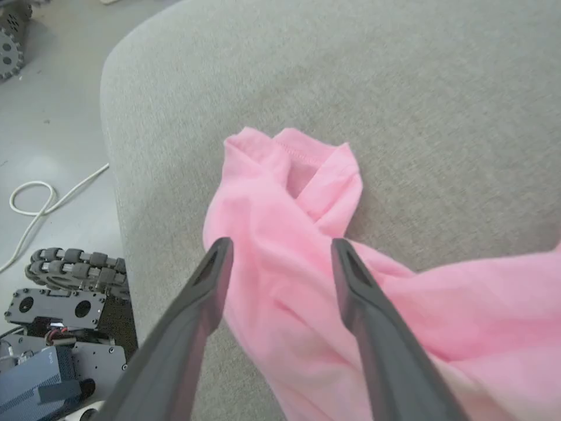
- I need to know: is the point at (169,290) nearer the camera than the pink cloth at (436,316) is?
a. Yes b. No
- b.
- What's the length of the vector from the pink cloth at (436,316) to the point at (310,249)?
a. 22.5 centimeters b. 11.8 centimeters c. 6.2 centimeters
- c.
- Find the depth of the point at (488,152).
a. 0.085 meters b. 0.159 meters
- b.
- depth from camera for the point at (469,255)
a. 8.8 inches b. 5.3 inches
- b.
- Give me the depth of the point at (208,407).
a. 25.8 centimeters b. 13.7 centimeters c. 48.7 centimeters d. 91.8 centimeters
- b.
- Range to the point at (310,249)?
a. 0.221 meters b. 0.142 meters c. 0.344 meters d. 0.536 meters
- b.
